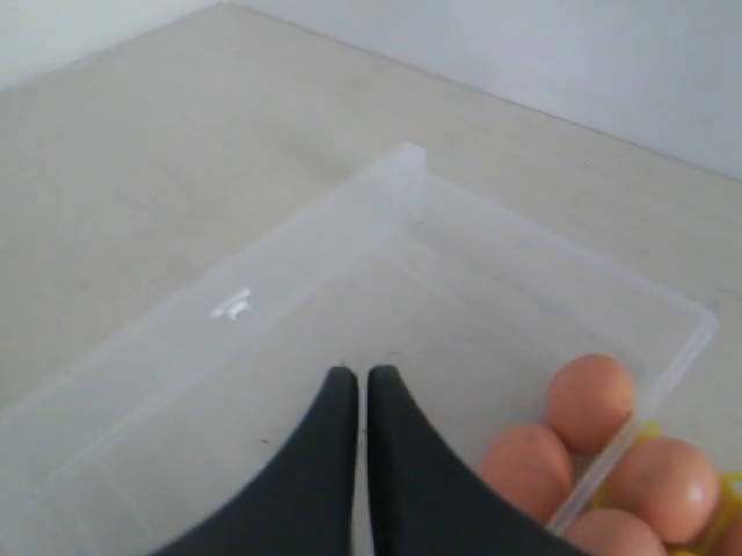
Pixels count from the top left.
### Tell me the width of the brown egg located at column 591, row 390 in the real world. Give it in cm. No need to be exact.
Side to side, the width of the brown egg located at column 591, row 390 is about 5 cm.

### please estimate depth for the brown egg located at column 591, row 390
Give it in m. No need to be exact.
Measured from the camera, the brown egg located at column 591, row 390 is 0.29 m away.

